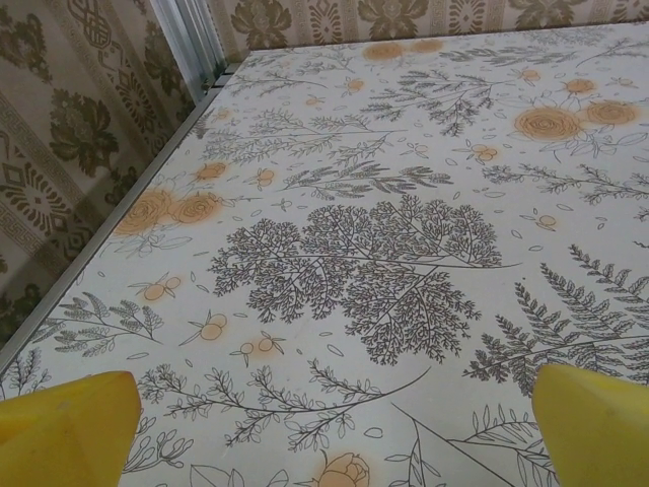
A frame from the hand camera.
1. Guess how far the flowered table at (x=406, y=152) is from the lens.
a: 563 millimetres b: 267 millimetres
b
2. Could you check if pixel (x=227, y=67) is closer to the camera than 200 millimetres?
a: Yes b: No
b
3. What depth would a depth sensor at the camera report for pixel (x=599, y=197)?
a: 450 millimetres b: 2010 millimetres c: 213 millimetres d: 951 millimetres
c
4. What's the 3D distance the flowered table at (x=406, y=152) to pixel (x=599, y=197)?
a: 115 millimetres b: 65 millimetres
a
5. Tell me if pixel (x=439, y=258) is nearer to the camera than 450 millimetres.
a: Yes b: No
a
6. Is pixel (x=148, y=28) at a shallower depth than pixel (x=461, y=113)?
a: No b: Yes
a
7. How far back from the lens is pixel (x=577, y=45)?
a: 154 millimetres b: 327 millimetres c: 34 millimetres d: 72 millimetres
b
